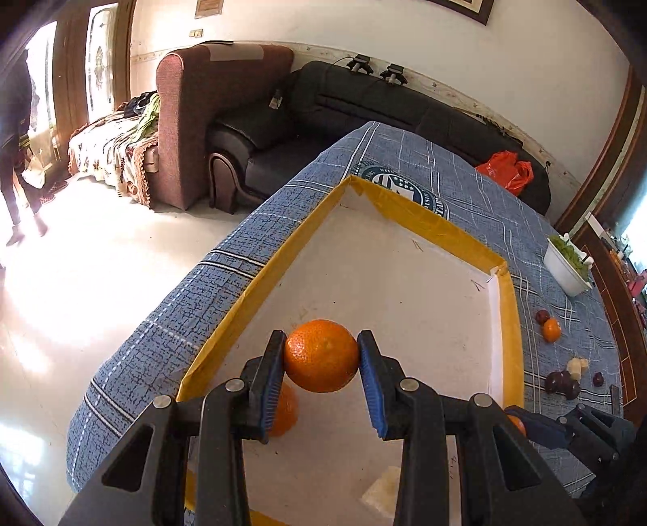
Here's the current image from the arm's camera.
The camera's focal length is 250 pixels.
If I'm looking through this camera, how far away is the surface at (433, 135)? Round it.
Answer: 1.16 m
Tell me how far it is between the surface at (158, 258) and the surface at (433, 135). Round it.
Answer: 1.63 m
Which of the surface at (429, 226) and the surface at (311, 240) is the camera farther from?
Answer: the surface at (429, 226)
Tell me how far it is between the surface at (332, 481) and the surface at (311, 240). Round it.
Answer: 0.20 m
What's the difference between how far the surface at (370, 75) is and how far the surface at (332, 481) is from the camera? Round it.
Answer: 1.04 m
